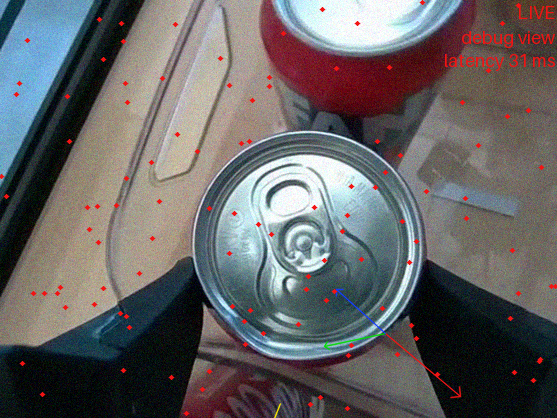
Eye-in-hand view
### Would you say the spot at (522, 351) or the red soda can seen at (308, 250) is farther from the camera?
red soda can seen at (308, 250)

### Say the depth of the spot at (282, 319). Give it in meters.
0.085

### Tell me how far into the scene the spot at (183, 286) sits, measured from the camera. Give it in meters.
0.085

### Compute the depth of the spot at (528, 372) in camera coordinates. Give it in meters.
0.061

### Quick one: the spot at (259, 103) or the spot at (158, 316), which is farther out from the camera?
spot at (259, 103)

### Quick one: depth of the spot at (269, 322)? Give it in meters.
0.085

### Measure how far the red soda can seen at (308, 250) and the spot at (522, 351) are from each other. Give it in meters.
0.043

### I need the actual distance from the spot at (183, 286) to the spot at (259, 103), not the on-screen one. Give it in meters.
0.172

